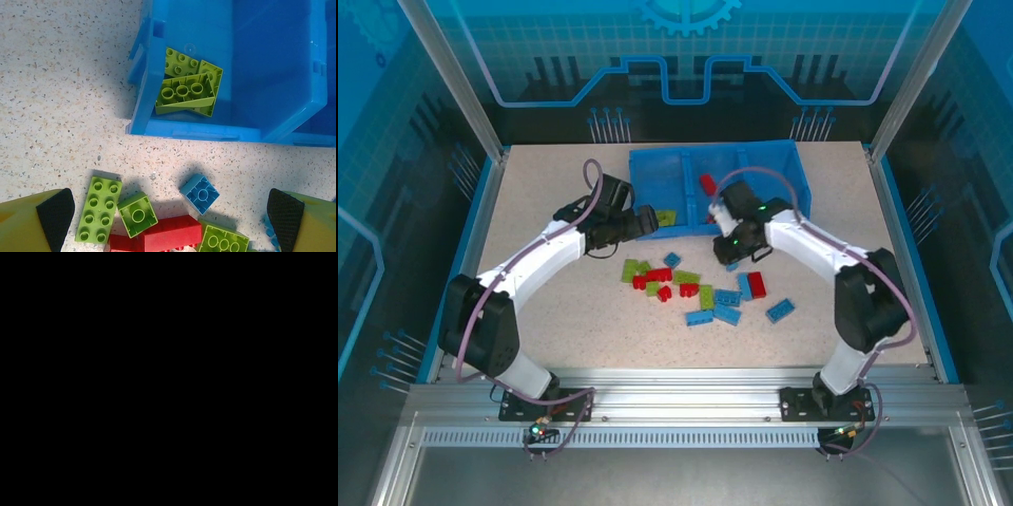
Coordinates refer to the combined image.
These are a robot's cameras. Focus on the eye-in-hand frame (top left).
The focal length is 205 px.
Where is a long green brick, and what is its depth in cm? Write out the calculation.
Location: (98, 209)
Opposite edges: (83, 207), (114, 215)
Span in the image = √((114 - 83)² + (215 - 207)²) = 32 px
Actual span ≈ 3.1 cm
Distance = focal length · actual span / span in the image = 205 · 3.1 / 32 = 19.9 cm
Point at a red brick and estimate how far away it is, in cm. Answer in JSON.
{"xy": [163, 237], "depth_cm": 20.3}
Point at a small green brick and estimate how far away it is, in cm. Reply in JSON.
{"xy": [137, 212], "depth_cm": 21.2}
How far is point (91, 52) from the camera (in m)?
0.22
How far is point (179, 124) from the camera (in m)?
0.19
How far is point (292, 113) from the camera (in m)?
0.18
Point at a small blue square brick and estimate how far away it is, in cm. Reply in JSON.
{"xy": [199, 193], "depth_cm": 23.8}
